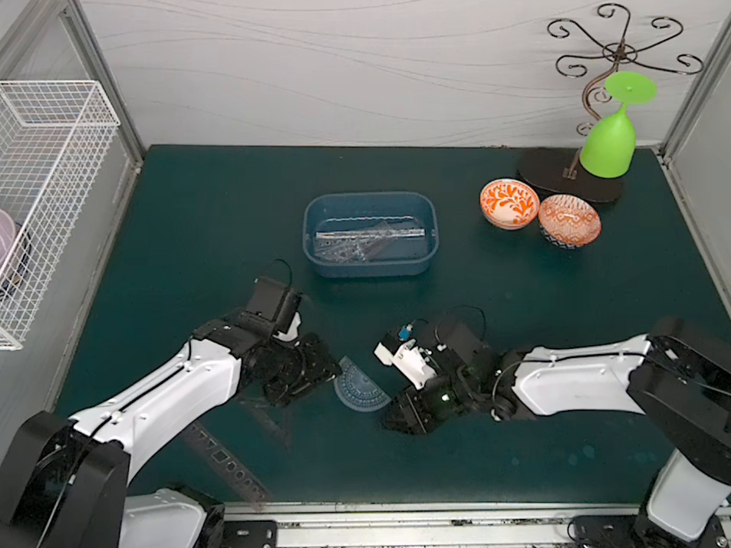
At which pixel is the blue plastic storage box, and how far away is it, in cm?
(346, 234), 107.8 cm
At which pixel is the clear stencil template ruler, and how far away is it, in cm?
(357, 246), 106.4 cm
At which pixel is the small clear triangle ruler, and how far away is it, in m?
(280, 419), 0.868 m
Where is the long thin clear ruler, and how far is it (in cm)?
(361, 234), 107.6 cm
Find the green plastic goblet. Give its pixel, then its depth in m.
(610, 146), 0.928 m
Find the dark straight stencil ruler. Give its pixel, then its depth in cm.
(204, 441), 84.8 cm
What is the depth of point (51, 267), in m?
0.656
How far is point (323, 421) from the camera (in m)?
0.869
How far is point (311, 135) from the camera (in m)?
1.222
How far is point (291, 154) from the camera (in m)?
1.226
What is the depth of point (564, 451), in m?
0.841
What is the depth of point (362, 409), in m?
0.875
